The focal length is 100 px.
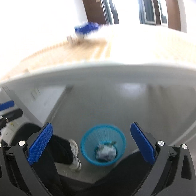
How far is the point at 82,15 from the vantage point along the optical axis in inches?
62.43

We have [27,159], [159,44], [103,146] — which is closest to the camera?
[27,159]

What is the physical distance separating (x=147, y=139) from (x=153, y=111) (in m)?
0.950

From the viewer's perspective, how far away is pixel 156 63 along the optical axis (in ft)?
0.467

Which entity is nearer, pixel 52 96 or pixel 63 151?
pixel 63 151

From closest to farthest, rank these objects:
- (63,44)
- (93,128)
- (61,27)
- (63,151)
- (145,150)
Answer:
(145,150), (63,44), (63,151), (93,128), (61,27)

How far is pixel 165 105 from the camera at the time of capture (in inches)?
34.77

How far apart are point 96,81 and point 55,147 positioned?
0.457 m

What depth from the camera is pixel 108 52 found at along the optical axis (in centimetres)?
19.8

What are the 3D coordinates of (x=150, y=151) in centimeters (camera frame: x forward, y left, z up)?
(6.6, -4.6, -4.6)

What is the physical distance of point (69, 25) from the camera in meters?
1.213

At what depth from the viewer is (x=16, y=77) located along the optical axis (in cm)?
23.7

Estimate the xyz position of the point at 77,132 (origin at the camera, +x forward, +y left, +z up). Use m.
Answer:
(0.873, 0.193, -0.334)

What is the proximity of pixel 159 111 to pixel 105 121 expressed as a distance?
0.564 m

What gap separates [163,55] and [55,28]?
1.317 metres

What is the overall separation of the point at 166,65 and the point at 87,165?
80.2 cm

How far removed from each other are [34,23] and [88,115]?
1.157 meters

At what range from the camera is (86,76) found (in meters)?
0.193

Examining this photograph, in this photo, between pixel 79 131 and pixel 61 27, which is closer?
pixel 79 131

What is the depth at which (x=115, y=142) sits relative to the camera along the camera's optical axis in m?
0.680

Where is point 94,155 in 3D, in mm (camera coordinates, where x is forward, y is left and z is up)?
(672, 21, -455)

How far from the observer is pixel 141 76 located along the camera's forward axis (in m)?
0.168

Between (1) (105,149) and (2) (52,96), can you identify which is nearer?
(1) (105,149)
